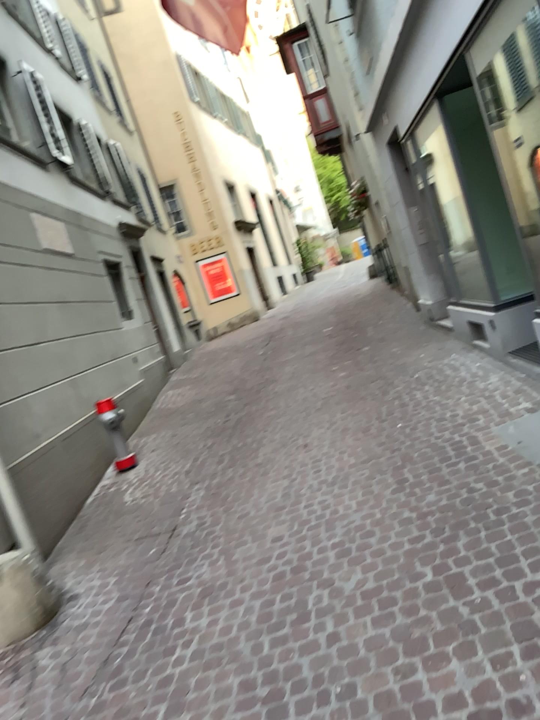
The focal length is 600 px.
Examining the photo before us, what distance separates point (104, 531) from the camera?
4.72m

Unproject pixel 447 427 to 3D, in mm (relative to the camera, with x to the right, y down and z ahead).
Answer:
(1253, 495, 4289)

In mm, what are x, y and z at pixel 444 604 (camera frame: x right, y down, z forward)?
(693, 987, 2412)

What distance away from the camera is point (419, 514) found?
319 centimetres

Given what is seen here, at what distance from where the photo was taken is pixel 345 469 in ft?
14.0

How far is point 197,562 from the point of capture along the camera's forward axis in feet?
12.2

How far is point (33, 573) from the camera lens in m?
3.69

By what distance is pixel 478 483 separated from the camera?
327 cm

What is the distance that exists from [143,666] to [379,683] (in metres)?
1.28

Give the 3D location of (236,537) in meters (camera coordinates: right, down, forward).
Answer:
(-0.22, 1.15, 3.86)

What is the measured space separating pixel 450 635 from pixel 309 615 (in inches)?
27.5

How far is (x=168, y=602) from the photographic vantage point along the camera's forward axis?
11.1 feet

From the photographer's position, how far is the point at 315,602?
281cm

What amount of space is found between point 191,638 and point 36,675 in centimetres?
89

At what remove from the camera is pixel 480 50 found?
382 cm
